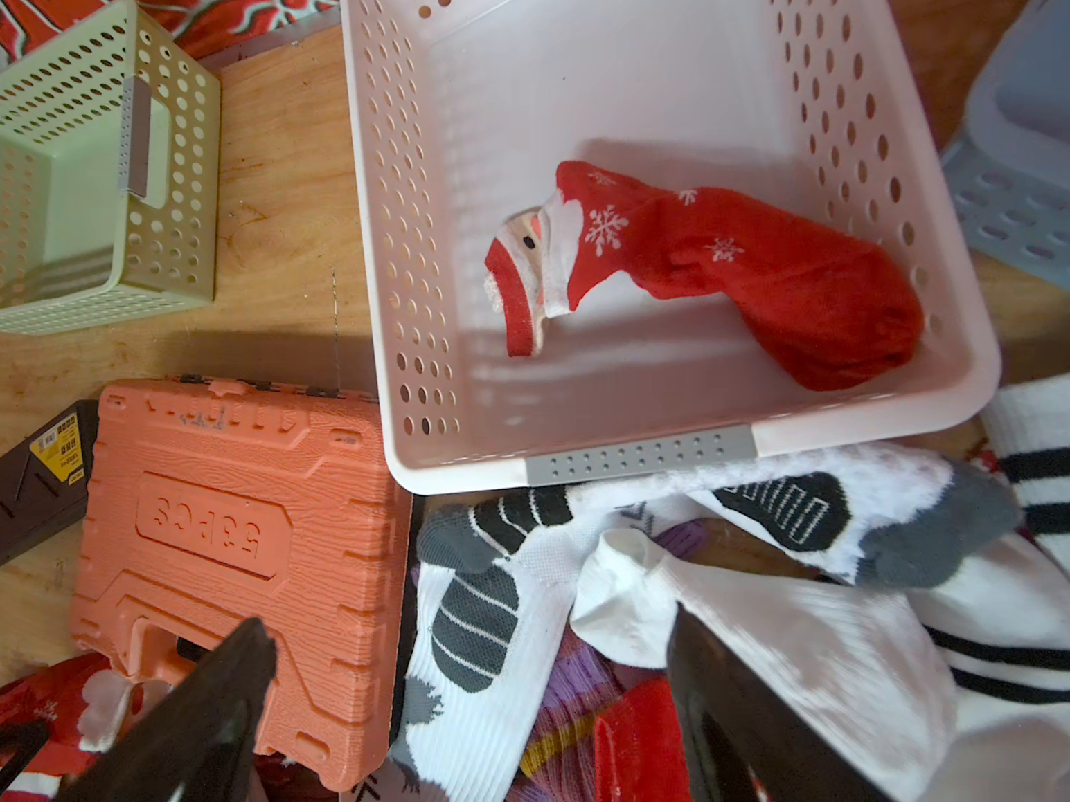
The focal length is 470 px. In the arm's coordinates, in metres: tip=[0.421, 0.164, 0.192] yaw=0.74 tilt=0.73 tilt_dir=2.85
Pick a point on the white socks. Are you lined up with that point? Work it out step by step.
White socks: at (539, 618)
Spot straight below the gripper: (600, 528)
Gap right in the image ≈ -0.029 m
Gap up in the image ≈ -0.041 m
Image right, in the arm's axes = (cos(yaw), sin(yaw)) = (cos(0.74), sin(0.74)) = (0.738, 0.674)
Image up, in the arm's axes = (-sin(yaw), cos(yaw)) = (-0.674, 0.738)
Move = gap right × image right + gap up × image up = -0.029 × (0.738, 0.674) + (-0.041) × (-0.674, 0.738) = (0.006, -0.050) m
New position = tip + move = (0.421, 0.164) + (0.006, -0.050) = (0.427, 0.114) m
Distance to move = √(0.006² + (-0.050)²) = 0.050 m
Lined up (within 0.02 m)? 0.050 ≥ 0.02, so no
